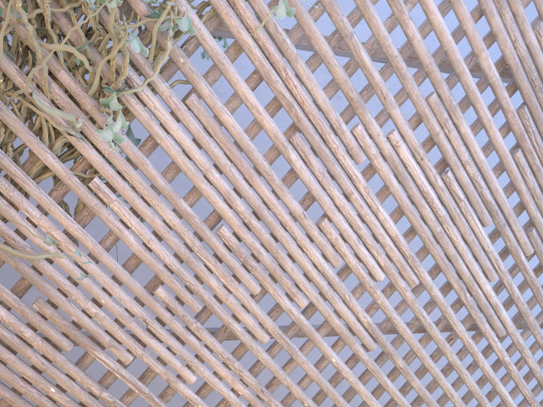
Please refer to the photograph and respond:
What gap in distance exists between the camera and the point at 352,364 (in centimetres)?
208

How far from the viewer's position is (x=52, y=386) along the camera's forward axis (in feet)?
5.56

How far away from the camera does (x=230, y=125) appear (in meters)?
1.87

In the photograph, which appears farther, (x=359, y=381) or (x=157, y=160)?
(x=157, y=160)

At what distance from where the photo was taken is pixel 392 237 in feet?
6.75

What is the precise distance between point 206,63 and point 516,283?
1937mm

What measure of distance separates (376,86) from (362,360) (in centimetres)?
76

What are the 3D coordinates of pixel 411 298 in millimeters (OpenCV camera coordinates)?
(447, 275, 2080)

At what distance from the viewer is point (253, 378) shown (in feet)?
6.22

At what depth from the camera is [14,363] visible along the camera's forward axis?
1.66m

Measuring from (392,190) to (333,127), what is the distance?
0.25 m

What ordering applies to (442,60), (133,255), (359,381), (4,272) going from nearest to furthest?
(133,255)
(359,381)
(442,60)
(4,272)

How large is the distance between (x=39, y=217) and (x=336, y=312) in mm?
886

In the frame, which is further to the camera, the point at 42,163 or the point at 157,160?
the point at 157,160

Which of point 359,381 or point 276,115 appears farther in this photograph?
point 276,115

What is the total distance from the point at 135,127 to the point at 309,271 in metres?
1.45

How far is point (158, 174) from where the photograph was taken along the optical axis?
1.81m

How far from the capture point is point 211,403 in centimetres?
321

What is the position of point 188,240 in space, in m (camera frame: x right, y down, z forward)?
(-0.22, 0.10, 1.83)

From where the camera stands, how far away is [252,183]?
1.89 metres

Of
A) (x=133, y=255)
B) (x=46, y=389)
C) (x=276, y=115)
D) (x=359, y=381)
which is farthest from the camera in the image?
(x=276, y=115)

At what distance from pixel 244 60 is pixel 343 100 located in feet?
1.56

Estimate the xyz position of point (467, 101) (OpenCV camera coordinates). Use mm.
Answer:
(599, -289, 2197)
